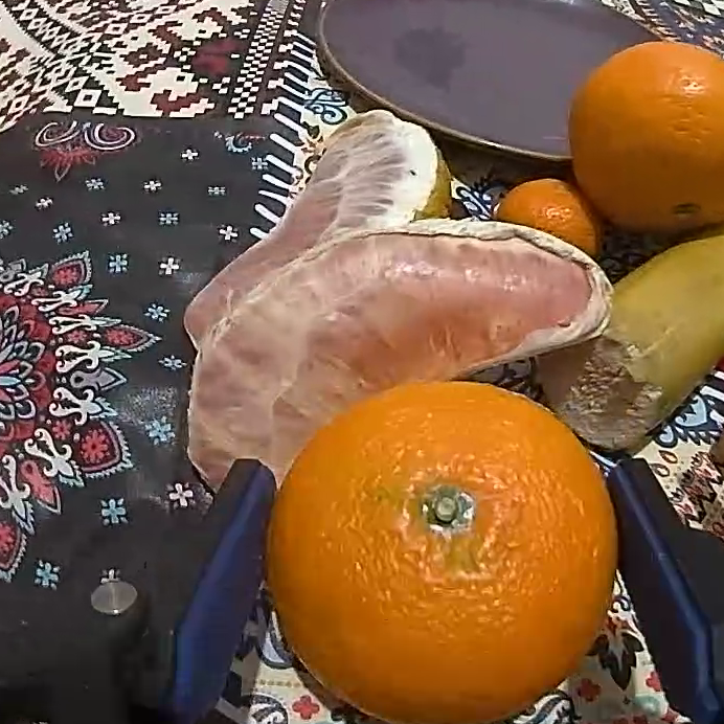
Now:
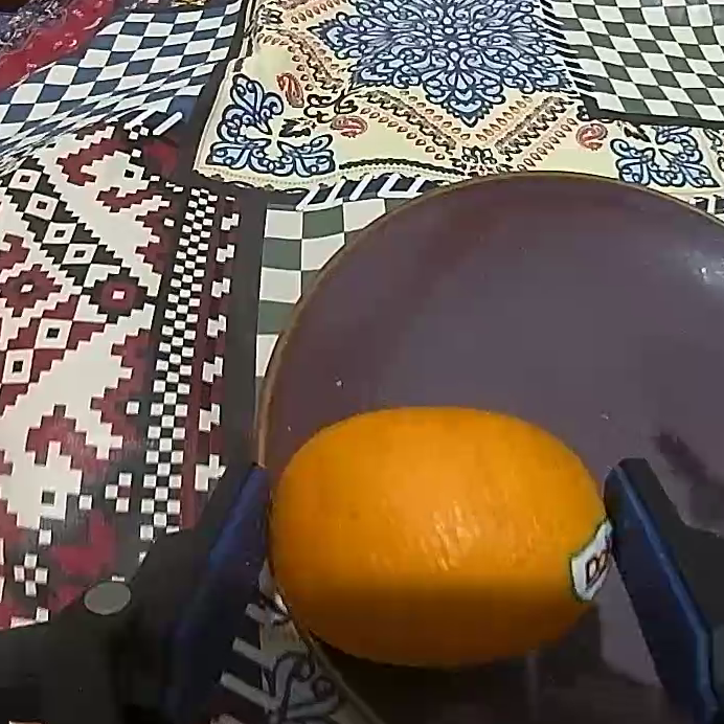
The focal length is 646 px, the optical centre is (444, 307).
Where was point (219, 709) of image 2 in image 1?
[278, 96]
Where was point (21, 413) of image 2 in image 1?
[189, 11]
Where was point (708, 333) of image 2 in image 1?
[579, 38]
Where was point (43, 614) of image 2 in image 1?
[187, 66]
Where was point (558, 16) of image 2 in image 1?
out of view
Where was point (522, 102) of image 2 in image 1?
out of view
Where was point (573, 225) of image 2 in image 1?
out of view
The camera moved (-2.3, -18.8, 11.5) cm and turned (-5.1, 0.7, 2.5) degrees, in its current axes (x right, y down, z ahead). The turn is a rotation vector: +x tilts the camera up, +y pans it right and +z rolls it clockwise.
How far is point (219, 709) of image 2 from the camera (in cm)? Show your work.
In image 1: (278, 96)
Lens distortion: too large to triangulate
Depth ~ 11.3 cm
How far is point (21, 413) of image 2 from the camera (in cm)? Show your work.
In image 1: (189, 11)
Lens distortion: too large to triangulate
Depth ~ 13.9 cm
